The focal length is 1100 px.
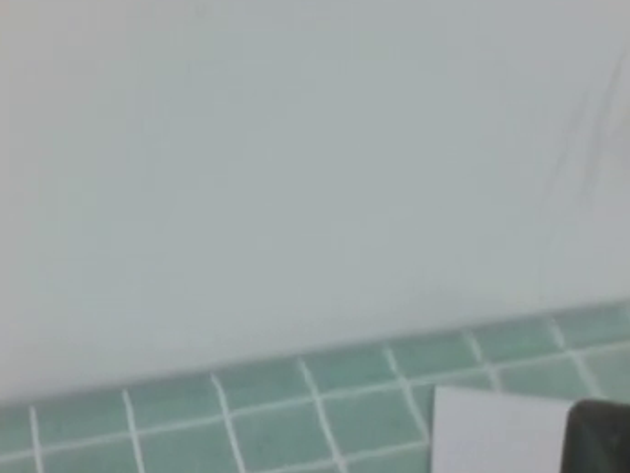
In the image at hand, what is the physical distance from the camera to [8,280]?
1.729 feet

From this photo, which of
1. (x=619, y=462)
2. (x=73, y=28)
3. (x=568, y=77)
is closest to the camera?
(x=619, y=462)

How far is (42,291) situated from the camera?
536 mm

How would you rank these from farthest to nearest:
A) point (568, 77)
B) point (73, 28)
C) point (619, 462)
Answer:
point (568, 77) > point (73, 28) > point (619, 462)

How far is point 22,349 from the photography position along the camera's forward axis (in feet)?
1.821

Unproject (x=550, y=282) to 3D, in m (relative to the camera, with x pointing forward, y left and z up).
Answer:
(0.624, -0.129, -0.025)

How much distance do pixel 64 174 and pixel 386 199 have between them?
16.2cm

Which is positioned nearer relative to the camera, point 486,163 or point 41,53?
point 41,53

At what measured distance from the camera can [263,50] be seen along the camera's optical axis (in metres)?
0.485

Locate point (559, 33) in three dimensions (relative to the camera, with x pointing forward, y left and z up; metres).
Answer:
(0.522, -0.112, 0.093)

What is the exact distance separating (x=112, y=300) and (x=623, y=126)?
270 millimetres

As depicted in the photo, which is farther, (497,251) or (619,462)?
(497,251)

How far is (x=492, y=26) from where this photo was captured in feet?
1.673

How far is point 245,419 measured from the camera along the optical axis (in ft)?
1.893

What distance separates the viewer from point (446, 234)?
1.913 ft

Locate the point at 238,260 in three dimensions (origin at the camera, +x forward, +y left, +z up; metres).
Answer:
(0.558, 0.039, -0.012)

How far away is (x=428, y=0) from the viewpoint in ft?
1.613

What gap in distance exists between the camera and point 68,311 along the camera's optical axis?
0.548m

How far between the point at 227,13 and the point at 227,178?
0.286 feet

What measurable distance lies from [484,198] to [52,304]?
0.226 meters

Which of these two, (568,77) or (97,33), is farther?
(568,77)

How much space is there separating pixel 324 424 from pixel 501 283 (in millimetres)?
127
